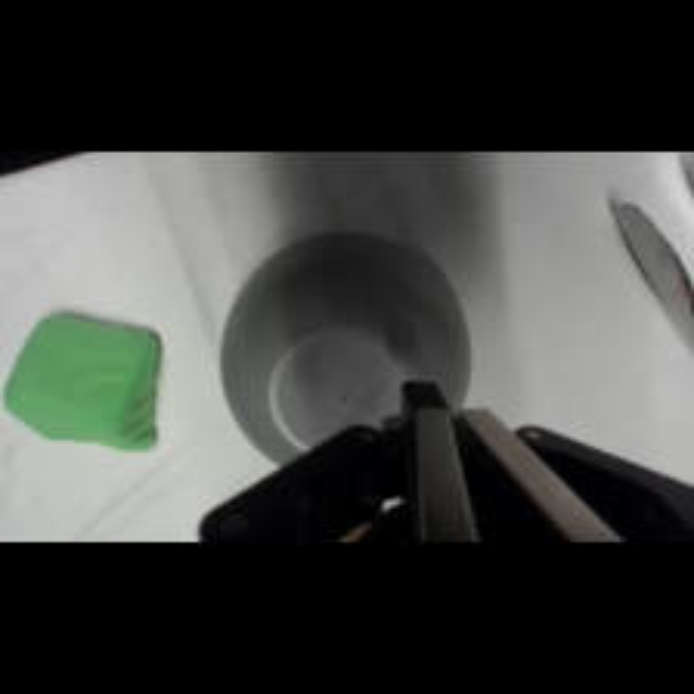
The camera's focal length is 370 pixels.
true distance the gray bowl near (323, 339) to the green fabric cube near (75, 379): 6.6 inches
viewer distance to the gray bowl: 7.8 inches
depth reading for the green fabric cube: 9.4 inches
